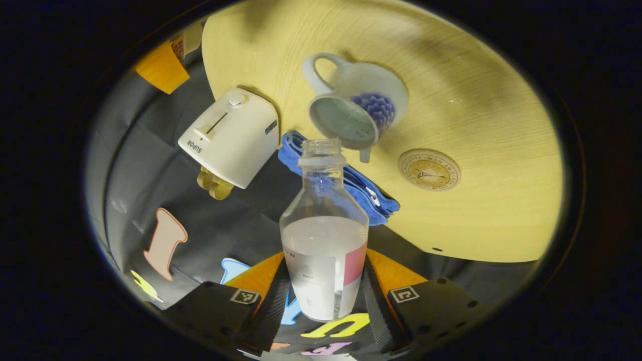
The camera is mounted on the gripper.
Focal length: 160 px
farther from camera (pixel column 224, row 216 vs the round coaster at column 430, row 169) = pixel column 224, row 216
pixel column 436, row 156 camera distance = 18.9 cm
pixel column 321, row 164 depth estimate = 9.5 cm
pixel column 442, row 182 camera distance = 22.7 cm
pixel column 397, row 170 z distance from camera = 27.0 cm
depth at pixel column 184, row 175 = 31.7 cm
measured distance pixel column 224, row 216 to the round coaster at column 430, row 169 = 48.7 cm
